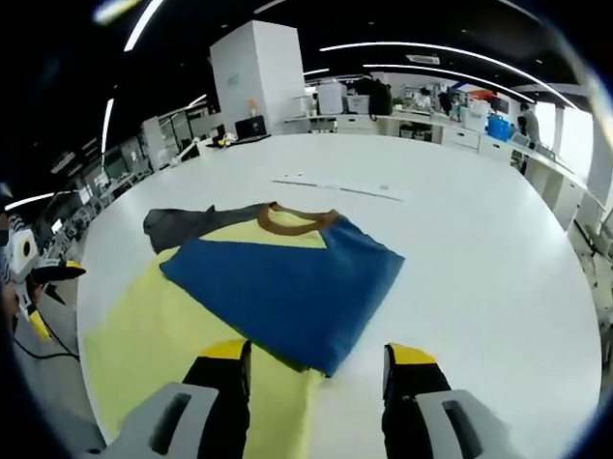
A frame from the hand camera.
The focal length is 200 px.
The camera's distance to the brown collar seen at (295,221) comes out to 29.9 cm.
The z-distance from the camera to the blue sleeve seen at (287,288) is 20.1 cm.
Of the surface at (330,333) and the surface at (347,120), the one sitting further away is the surface at (347,120).
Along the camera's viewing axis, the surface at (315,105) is 224.0 cm out.
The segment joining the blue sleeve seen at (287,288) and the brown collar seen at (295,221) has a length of 12.1 cm.
